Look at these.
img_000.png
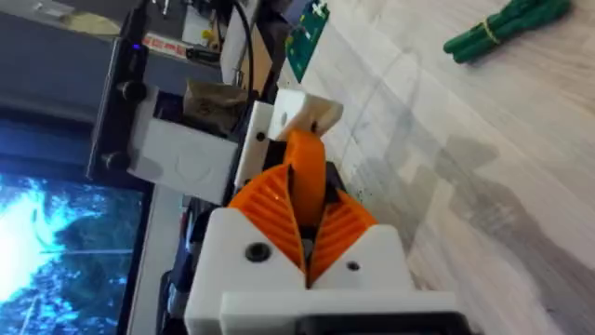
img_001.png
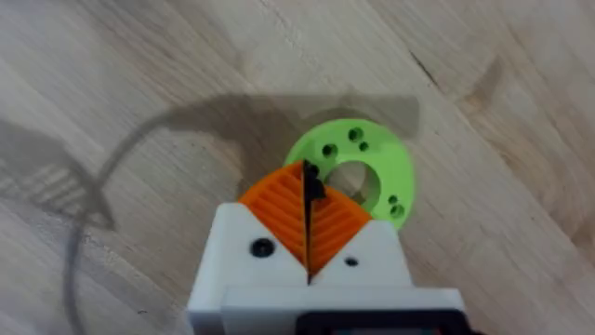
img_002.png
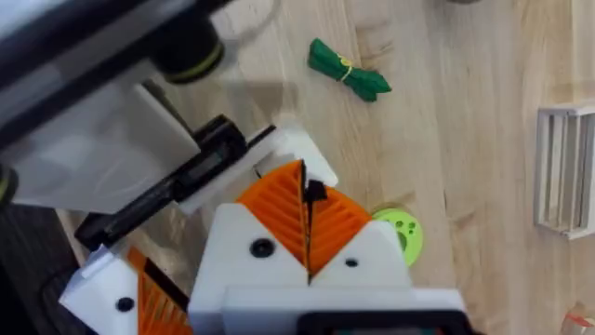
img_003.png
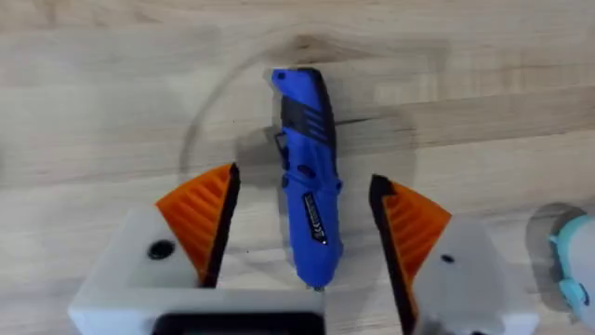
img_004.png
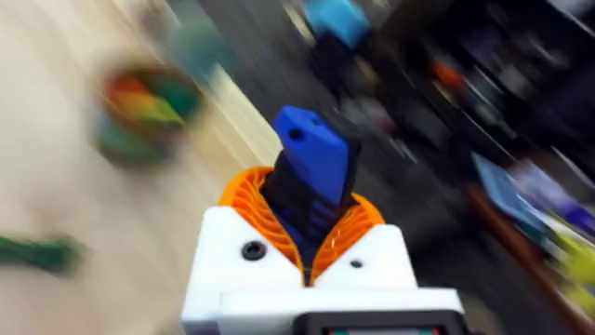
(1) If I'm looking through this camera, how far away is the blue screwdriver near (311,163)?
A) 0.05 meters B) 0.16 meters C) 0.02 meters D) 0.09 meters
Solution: B)
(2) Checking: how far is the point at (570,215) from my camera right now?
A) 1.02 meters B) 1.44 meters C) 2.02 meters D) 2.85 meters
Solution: B)
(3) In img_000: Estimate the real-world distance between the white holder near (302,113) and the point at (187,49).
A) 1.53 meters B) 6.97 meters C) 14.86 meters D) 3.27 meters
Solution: D)
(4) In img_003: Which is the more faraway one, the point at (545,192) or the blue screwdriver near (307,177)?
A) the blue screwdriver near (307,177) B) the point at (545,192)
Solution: B)
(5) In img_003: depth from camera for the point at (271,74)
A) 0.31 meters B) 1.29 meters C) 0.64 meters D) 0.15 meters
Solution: A)
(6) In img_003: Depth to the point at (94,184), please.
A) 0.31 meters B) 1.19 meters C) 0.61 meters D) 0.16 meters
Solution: A)
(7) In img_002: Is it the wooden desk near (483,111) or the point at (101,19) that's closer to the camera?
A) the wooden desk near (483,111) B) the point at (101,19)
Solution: B)
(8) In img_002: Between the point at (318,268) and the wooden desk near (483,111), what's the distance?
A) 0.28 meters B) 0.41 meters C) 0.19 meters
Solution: B)
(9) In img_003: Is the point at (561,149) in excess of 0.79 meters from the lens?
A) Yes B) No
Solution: B)
